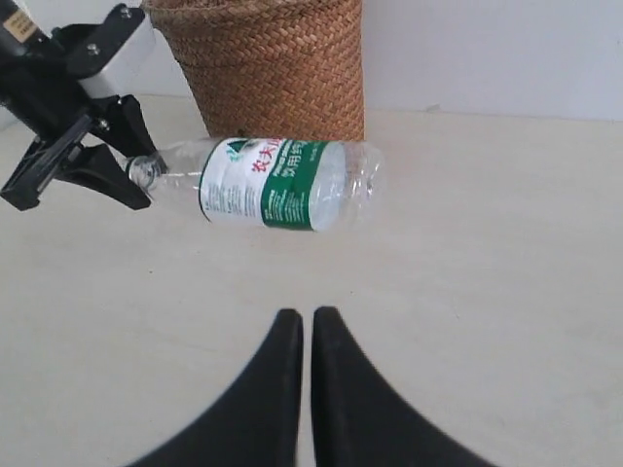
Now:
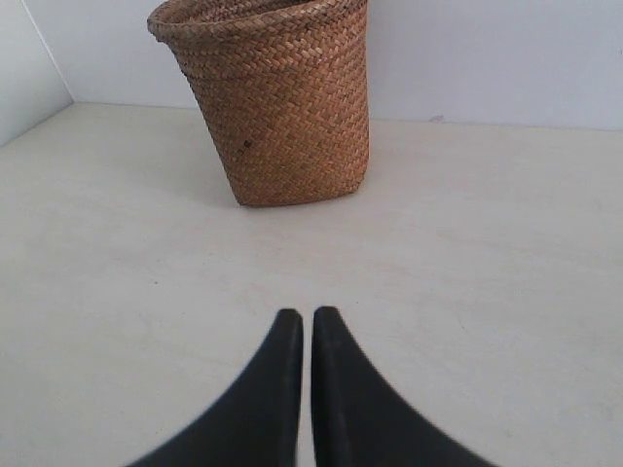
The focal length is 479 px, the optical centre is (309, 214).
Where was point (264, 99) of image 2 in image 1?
[258, 87]
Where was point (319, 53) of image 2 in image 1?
[314, 40]
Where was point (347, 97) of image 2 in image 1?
[341, 86]
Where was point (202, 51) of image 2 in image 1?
[196, 37]
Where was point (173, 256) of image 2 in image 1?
[167, 245]
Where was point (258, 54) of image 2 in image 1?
[252, 41]
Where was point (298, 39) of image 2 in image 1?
[292, 26]
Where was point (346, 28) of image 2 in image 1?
[341, 15]
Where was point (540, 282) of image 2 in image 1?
[534, 271]
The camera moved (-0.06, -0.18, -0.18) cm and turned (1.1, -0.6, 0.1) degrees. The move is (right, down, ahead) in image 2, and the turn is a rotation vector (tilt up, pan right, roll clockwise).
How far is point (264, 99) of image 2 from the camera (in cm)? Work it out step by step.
In image 1: (258, 87)
Lens distortion: small
With the camera's turn undone = (258, 87) rotated by (-1.1, 0.6, -0.1) degrees = (263, 97)
Shift in y = 97 - 99 = -2 px, too small to triangulate
Depth by eye ≈ 50.2 cm
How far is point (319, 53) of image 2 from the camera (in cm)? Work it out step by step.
In image 1: (314, 40)
Lens distortion: small
With the camera's turn undone = (314, 40) rotated by (-1.1, 0.6, -0.1) degrees = (319, 50)
Shift in y = 50 - 53 = -3 px, too small to triangulate
Depth by eye ≈ 47.7 cm
